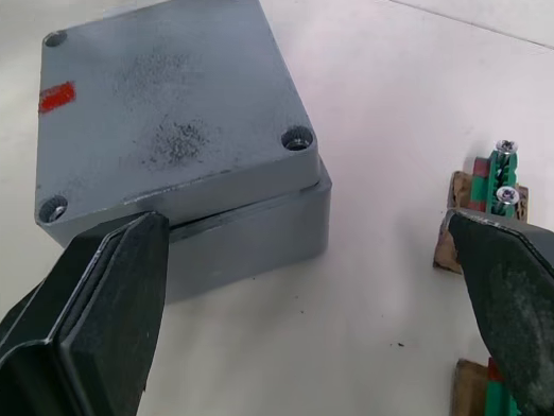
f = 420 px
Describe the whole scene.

Two black gripper fingers reach in over a pale, smooth surface. On the left is a grey box with a lid that has a red mark and recessed corner holes. On the right are small green and red pieces with brown backing, one of them holding two metal screws.

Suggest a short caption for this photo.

Gripper beside a grey enclosure

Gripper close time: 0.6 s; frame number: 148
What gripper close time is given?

0.6 s

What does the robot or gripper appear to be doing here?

Handling a grey box's lid

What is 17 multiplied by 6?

102

distance from the grey square plastic box at pixel (x=253, y=231) to the surface at (x=404, y=2)?

0.171 m

how far is the surface at (x=456, y=226) from the surface at (x=387, y=155) in real life

0.071 m

